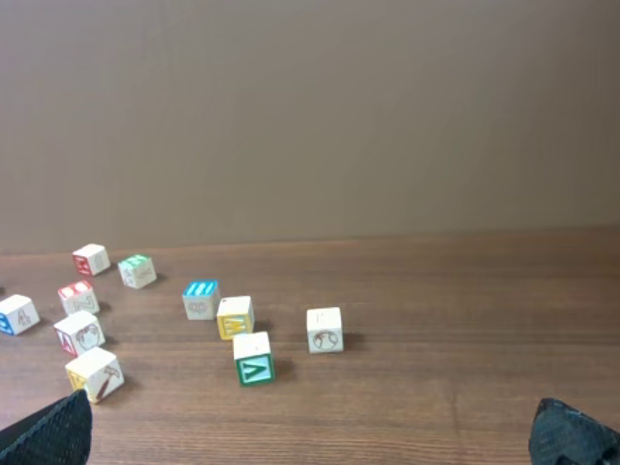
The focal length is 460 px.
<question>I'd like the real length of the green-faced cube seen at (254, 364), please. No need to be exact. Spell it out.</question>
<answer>four centimetres</answer>
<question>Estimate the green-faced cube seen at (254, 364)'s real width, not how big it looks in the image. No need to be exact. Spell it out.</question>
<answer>three centimetres</answer>
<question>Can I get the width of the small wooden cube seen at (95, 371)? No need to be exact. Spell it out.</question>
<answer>four centimetres</answer>
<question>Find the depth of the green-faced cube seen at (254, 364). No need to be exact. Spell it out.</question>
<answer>thirty-seven centimetres</answer>
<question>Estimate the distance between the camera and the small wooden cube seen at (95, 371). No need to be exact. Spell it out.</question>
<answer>thirty-seven centimetres</answer>
